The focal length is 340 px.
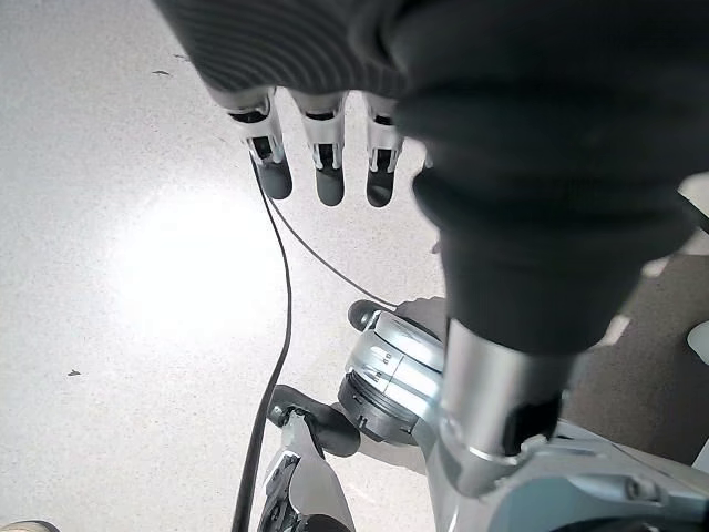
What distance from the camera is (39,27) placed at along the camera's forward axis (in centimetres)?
56.6

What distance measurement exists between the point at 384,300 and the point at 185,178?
1.326 ft

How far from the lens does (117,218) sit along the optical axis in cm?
57.9

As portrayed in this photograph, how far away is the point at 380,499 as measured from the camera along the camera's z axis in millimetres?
684

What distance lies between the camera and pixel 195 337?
1.936 feet

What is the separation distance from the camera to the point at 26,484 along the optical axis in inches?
22.88

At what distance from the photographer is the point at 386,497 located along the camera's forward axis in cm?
68.4

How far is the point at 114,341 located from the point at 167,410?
0.15 metres

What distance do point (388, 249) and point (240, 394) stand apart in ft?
1.21

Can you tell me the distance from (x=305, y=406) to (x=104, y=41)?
2.289 feet

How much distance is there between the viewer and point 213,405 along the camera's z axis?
59.6 centimetres

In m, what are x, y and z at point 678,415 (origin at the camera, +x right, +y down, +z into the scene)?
(0.690, 0.258, 0.701)

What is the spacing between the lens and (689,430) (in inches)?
27.52

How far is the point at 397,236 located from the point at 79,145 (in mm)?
559

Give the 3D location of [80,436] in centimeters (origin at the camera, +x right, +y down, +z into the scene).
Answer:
(-45.4, 24.7, 58.2)

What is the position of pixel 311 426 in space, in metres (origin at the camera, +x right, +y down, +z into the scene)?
(-0.056, 0.215, 0.539)

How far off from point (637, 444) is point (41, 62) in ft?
4.37

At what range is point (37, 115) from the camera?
570 millimetres
